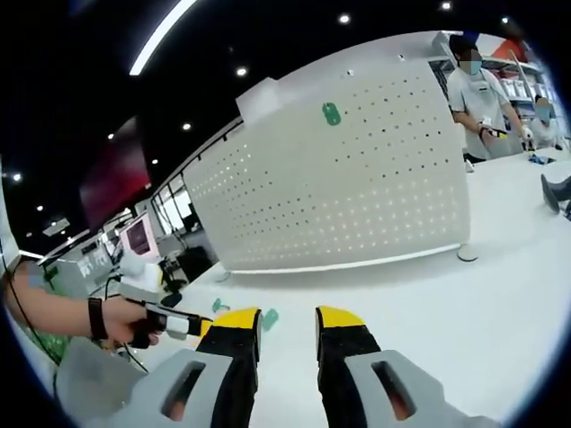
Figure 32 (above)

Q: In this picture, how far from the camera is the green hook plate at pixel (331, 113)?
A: ~306 mm
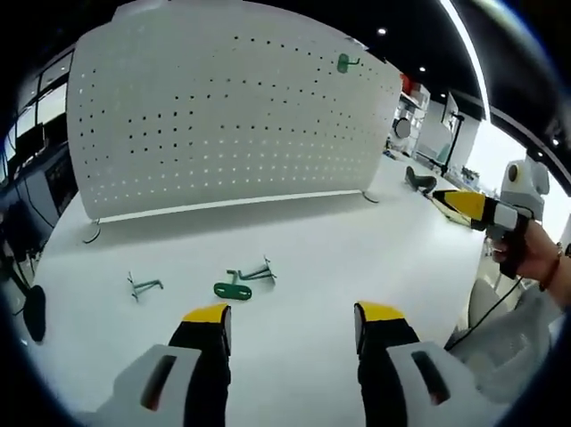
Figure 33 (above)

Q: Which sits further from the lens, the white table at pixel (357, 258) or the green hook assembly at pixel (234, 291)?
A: The white table
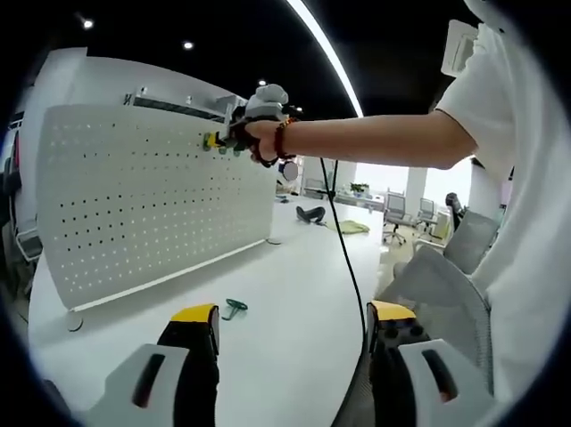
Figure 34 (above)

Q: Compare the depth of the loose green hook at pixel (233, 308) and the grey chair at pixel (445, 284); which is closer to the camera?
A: The grey chair
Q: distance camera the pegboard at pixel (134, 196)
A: ~265 mm
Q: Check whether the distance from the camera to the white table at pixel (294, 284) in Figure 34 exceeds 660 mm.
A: No
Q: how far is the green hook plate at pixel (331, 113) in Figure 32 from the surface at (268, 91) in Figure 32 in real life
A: ~2763 mm
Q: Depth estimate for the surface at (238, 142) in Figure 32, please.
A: ~419 mm
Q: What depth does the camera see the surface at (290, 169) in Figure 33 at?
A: ~376 mm
